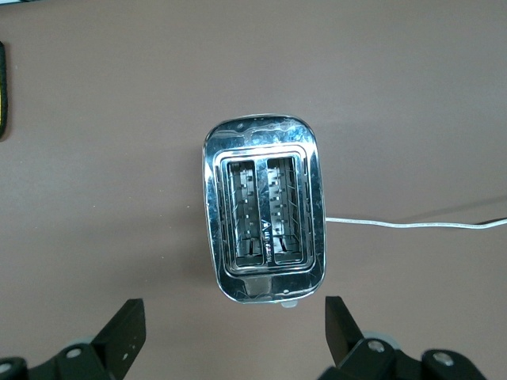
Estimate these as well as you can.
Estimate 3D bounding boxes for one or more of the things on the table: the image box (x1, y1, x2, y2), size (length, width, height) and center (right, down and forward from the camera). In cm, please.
1. silver metal toaster: [203, 115, 326, 303], [23.9, 15.0, 18.2], [1.5, 2.1, 48.3] cm

